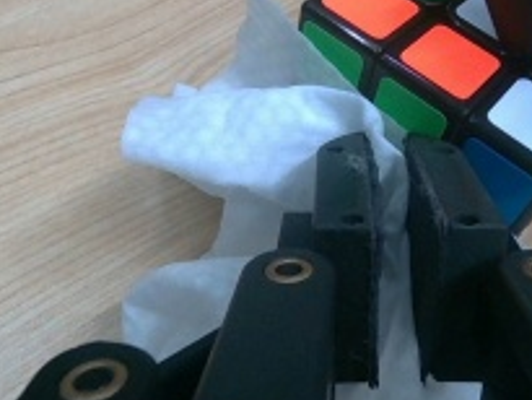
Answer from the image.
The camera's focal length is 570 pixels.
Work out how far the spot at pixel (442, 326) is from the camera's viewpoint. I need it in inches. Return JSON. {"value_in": 3}
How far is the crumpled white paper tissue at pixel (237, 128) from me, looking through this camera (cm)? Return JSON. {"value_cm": 10}
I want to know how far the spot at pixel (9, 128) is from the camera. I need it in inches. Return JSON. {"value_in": 6}
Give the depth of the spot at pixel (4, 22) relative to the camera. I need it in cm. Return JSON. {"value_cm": 17}
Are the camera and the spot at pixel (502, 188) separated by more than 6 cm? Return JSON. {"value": true}
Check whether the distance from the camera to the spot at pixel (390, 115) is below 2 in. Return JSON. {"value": false}
